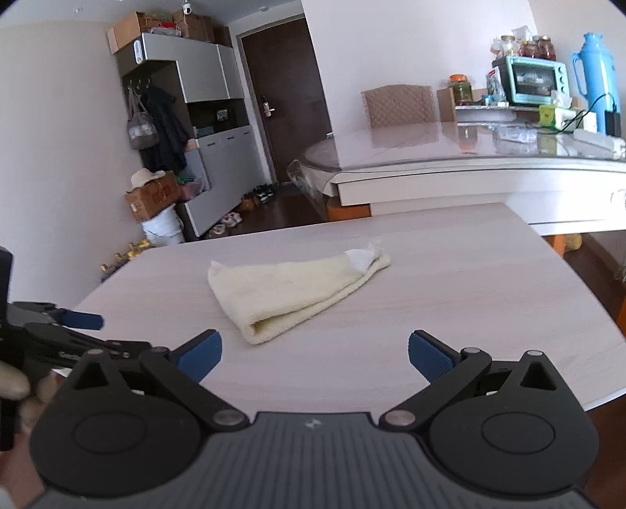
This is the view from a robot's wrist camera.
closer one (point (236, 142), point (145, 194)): point (145, 194)
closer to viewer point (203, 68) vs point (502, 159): point (502, 159)
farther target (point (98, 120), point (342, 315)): point (98, 120)
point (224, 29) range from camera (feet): 8.5
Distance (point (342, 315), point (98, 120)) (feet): 7.9
